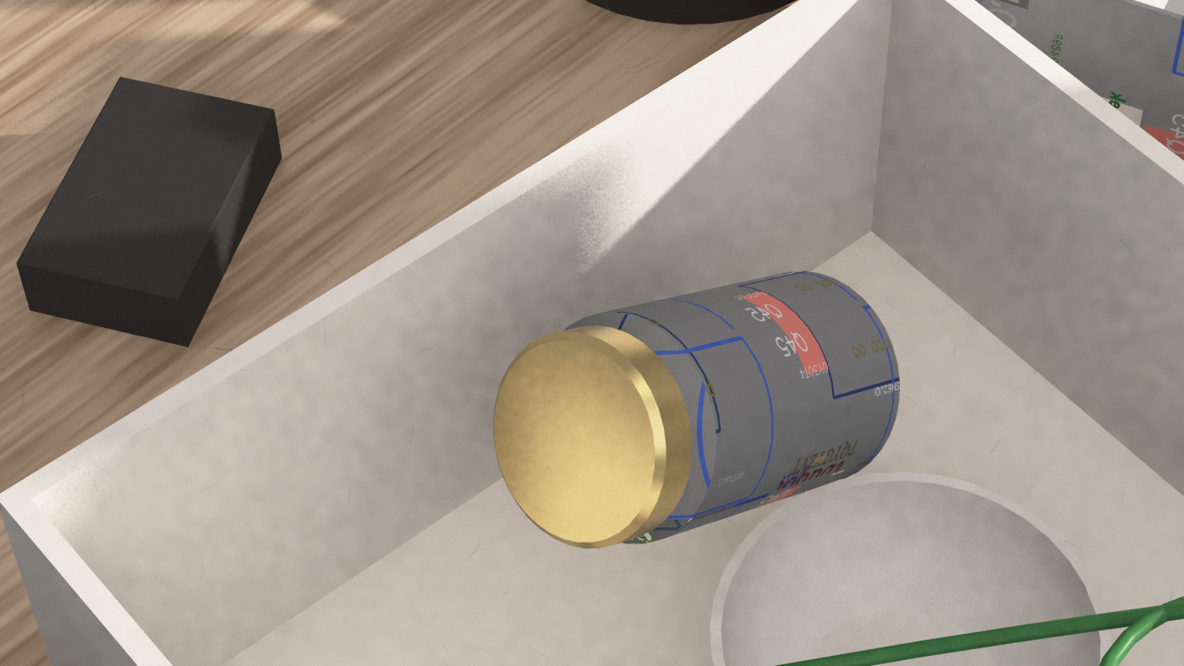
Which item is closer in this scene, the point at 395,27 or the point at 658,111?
the point at 658,111

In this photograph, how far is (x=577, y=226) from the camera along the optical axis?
2.488 feet

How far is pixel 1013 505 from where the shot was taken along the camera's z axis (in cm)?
76.4

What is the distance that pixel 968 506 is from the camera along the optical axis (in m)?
0.77

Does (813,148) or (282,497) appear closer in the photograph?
(282,497)

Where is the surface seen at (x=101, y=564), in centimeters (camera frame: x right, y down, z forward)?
(-12.6, 5.9, 70.9)

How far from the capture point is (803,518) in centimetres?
76.9

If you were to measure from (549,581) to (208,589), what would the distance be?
0.334 feet

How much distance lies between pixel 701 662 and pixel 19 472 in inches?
8.41

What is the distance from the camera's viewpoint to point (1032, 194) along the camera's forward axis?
0.79 m

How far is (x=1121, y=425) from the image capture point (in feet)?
2.67

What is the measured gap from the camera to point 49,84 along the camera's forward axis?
36.41 inches

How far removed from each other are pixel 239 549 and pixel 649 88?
24.9 centimetres

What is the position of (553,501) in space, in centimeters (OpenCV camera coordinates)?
(-1.0, 4.3, 70.7)

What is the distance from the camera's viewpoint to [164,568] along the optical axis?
729 millimetres

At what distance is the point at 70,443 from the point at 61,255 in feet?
0.19

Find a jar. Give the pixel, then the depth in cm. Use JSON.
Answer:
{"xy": [694, 408], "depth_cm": 69.6}
